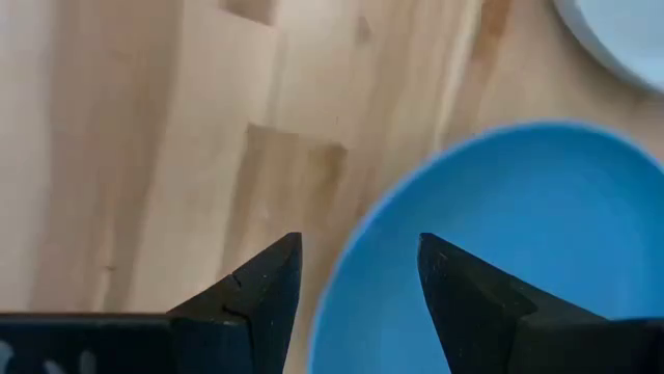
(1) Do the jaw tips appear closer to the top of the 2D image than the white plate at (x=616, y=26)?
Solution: No.
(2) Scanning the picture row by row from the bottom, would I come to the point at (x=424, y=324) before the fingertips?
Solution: Yes.
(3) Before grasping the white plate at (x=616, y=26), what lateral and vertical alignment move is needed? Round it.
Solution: 0.14 m right and 0.08 m up.
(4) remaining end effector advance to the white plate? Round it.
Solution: I'd say 0.11 m.
